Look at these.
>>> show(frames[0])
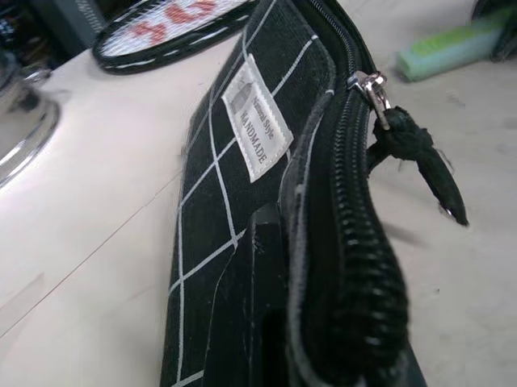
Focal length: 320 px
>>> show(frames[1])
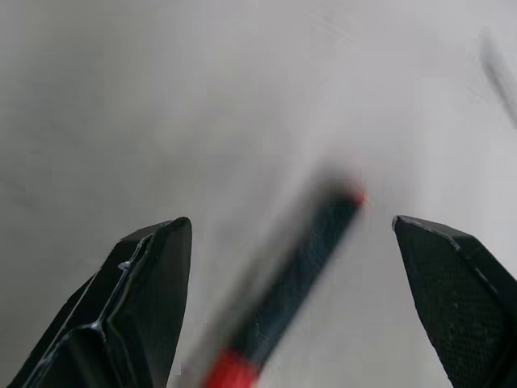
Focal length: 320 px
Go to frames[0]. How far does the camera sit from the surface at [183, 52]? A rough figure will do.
14 inches

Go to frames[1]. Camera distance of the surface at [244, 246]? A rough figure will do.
6 inches

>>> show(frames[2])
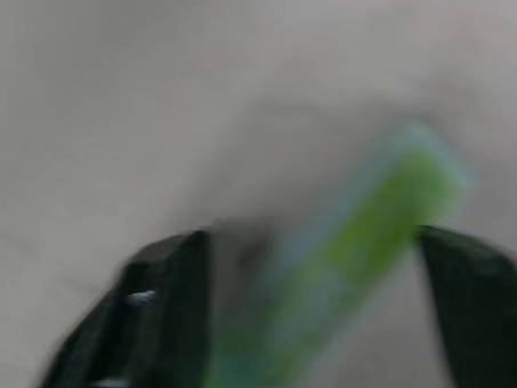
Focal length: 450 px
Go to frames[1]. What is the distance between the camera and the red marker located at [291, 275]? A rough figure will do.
6 inches

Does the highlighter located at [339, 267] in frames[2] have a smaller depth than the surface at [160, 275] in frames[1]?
No

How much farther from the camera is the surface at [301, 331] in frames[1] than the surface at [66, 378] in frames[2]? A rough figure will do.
3 inches

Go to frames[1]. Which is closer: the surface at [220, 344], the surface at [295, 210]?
The surface at [220, 344]

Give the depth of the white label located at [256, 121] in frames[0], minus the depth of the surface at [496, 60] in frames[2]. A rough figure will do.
1 inch

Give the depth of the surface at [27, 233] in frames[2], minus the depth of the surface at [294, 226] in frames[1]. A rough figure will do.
-2 inches

